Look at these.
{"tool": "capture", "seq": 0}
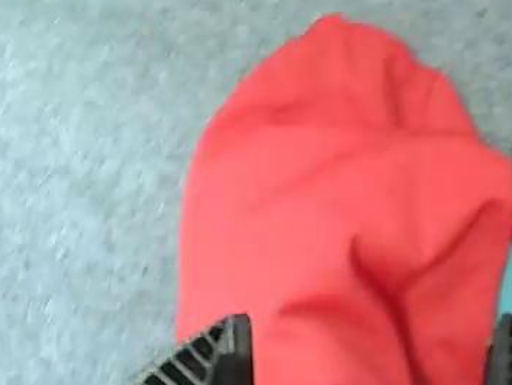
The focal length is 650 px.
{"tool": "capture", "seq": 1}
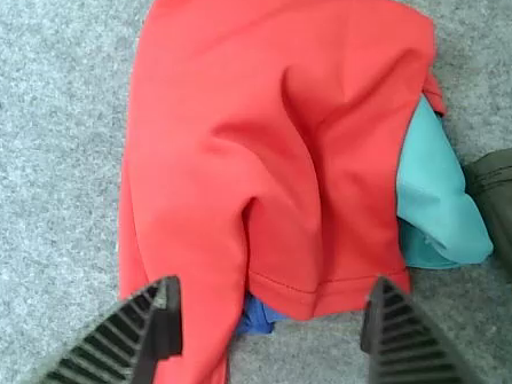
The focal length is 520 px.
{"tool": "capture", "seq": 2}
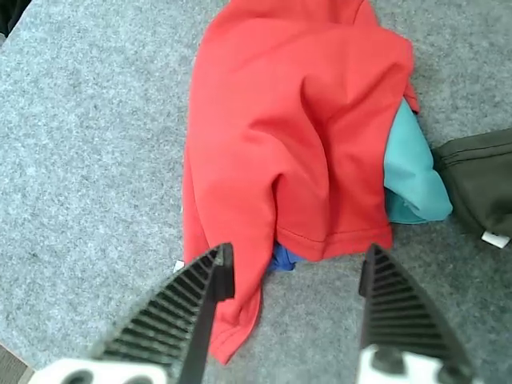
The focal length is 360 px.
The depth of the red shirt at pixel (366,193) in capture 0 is 27 cm.
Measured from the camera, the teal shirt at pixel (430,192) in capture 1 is 24 cm away.
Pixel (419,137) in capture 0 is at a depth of 29 cm.
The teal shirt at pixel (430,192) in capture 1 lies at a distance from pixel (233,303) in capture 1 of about 10 cm.
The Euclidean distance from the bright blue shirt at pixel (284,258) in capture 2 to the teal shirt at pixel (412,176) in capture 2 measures 11 cm.
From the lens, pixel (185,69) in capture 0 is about 41 cm away.
